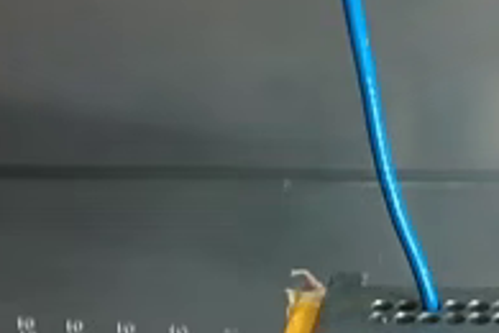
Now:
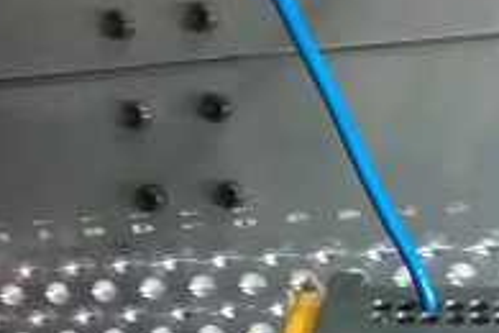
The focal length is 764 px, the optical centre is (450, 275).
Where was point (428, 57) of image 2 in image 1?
out of view
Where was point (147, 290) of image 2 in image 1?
out of view
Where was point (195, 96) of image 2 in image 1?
out of view
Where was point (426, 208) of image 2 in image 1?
out of view
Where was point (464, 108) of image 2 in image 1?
out of view
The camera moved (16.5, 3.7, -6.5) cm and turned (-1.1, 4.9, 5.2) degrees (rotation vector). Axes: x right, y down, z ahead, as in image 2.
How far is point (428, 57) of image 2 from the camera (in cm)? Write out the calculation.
Match in image 1: out of view, so can't triangulate
Estimated depth ≈ 25.8 cm
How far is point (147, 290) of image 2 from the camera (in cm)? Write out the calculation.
Match in image 1: out of view, so can't triangulate
Estimated depth ≈ 29.9 cm
